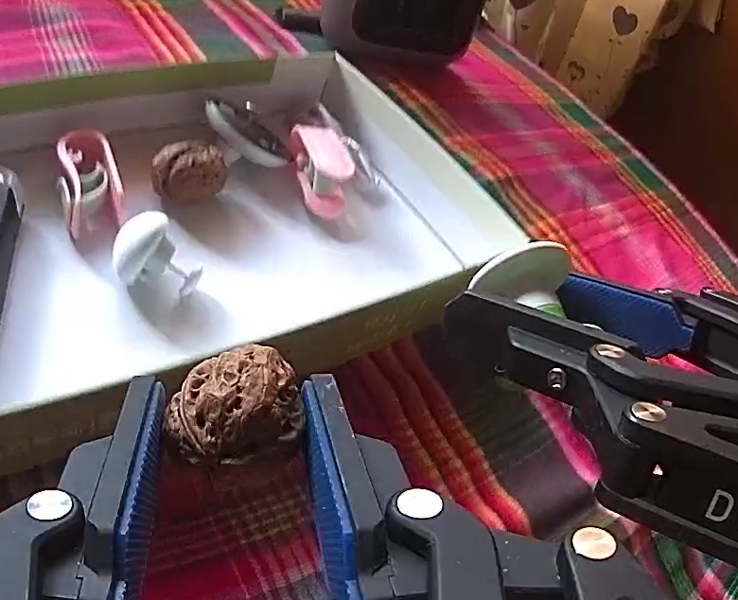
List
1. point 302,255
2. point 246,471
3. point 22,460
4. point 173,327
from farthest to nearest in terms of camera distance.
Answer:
point 302,255 → point 173,327 → point 22,460 → point 246,471

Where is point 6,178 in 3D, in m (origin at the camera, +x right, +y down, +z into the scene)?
(-0.125, -0.042, 0.172)

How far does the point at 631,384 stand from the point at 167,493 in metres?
0.12

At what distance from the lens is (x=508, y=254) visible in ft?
0.54

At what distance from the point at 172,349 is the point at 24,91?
12.5cm

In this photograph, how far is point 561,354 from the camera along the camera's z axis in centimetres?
13.2

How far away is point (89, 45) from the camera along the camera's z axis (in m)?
0.29

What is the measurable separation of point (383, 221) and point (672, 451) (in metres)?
0.19

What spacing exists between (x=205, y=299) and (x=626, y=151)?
383 mm

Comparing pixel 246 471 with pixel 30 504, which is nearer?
pixel 30 504

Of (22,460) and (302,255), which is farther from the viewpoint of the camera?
(302,255)

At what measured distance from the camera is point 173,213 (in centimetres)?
22.2

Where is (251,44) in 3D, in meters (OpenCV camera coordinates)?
(-0.071, -0.164, 0.345)

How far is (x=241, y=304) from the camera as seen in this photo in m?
0.20

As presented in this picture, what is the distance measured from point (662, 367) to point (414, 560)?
0.07 meters

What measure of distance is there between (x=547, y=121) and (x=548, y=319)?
324 millimetres

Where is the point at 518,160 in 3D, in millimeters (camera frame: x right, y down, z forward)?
(97, -84, 353)

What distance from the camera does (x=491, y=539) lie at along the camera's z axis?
3.10 inches

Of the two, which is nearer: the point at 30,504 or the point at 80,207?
the point at 30,504

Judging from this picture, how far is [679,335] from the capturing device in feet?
0.53

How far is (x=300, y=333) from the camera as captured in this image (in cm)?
16.3

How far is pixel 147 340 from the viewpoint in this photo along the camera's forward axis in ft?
0.59

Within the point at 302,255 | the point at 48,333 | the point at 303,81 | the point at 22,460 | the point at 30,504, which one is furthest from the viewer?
the point at 303,81
